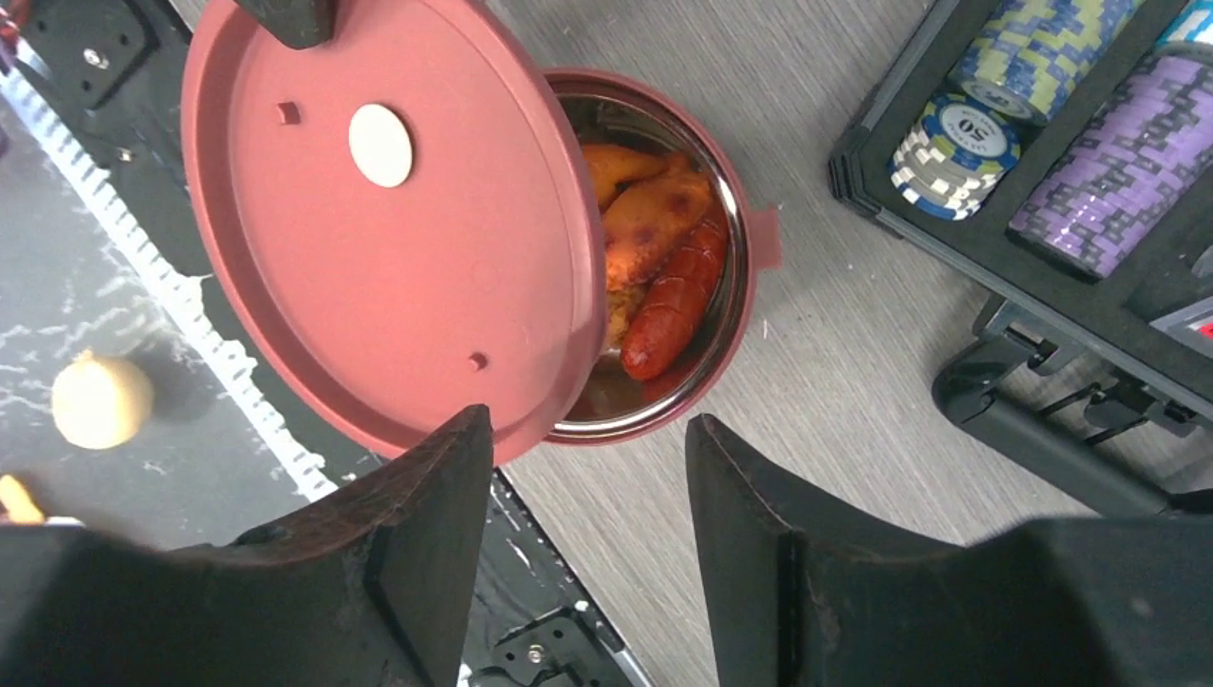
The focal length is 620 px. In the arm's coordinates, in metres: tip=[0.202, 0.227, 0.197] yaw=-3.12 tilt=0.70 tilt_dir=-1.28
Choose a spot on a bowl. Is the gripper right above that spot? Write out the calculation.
Bowl: pixel (638, 411)
Where the gripper would land: (658, 330)
Error right in the picture ≈ -0.003 m
Error up in the picture ≈ -0.027 m
Picture right, in the arm's axes = (cos(yaw), sin(yaw)) = (cos(-3.12), sin(-3.12)) = (-1.000, -0.022)
Picture up, in the arm's axes = (-sin(yaw), cos(yaw)) = (0.022, -1.000)
Move = error right × picture right + error up × picture up = -0.003 × (-1.000, -0.022) + (-0.027) × (0.022, -1.000) = (0.002, 0.027) m
Goal = tip + move = (0.202, 0.227) + (0.002, 0.027) = (0.204, 0.254) m
Length of the move = √(0.002² + 0.027²) = 0.027 m
Lined up (within 0.02 m)? 0.027 ≥ 0.02, so no
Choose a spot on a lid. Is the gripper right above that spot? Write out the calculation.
Lid: pixel (394, 192)
Where the gripper would land: (658, 330)
Error right in the picture ≈ -0.058 m
Error up in the picture ≈ 0.056 m
Picture right, in the arm's axes = (cos(yaw), sin(yaw)) = (cos(-3.12), sin(-3.12)) = (-1.000, -0.022)
Picture up, in the arm's axes = (-sin(yaw), cos(yaw)) = (0.022, -1.000)
Move = error right × picture right + error up × picture up = -0.058 × (-1.000, -0.022) + 0.056 × (0.022, -1.000) = (0.059, -0.055) m
Goal = tip + move = (0.202, 0.227) + (0.059, -0.055) = (0.261, 0.172) m
Length of the move = √(0.059² + (-0.055)²) = 0.081 m
Lined up (within 0.02 m)? 0.081 ≥ 0.02, so no
